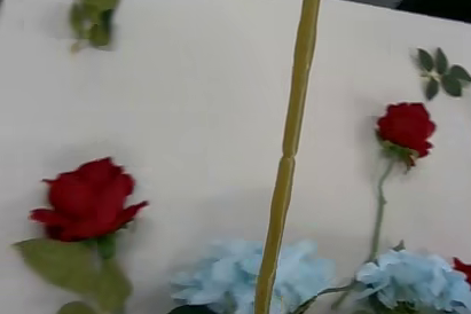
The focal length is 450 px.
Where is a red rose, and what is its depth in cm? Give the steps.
Pixel: (89, 199)
Edges: (40, 222), (134, 183)
Size in pixels = √((134 - 40)² + (222 - 183)²) = 102 px
Physical size ≈ 8.1 cm
Depth = focal length × physical size / size in pixels = 450 × 8.1 / 102 = 35.7 cm
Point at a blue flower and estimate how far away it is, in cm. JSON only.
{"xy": [228, 279], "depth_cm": 38.9}
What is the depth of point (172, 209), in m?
0.47
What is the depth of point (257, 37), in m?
0.60
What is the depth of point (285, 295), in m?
0.38
